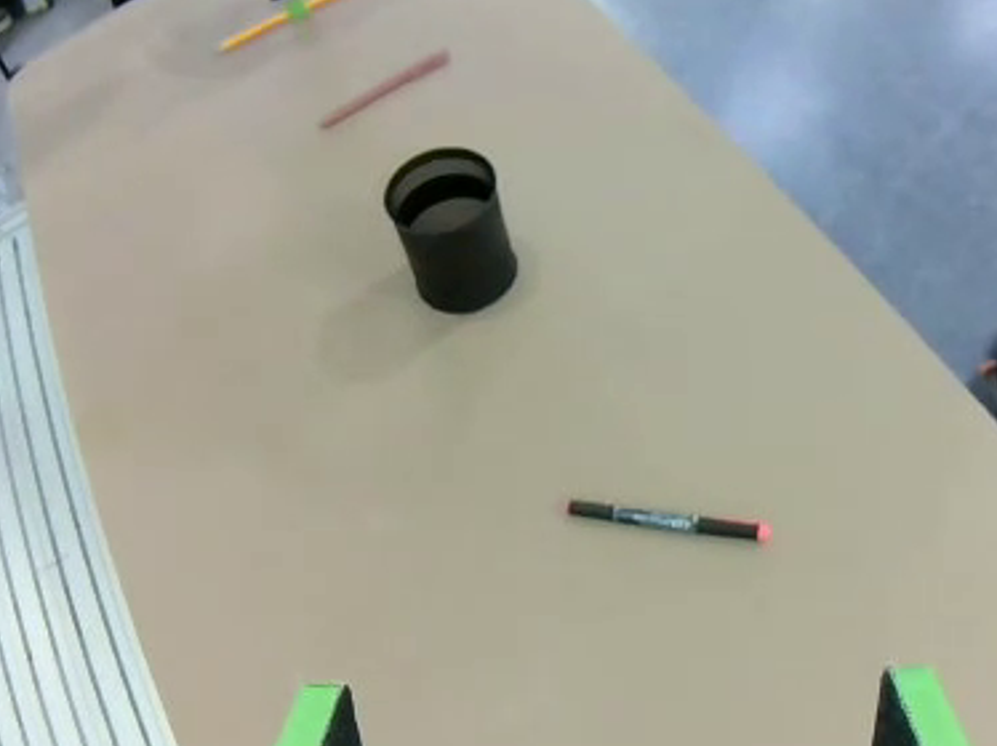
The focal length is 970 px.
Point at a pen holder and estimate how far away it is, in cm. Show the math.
Pixel: (438, 201)
Opposite edges: (425, 153), (484, 304)
Apparent size = √((484 - 425)² + (304 - 153)²) = 162 px
True size ≈ 12.3 cm
Distance from the camera = focal length · true size / apparent size = 970 · 12.3 / 162 = 73.6 cm
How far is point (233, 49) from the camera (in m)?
0.93
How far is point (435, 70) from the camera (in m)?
0.87
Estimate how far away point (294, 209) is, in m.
0.81
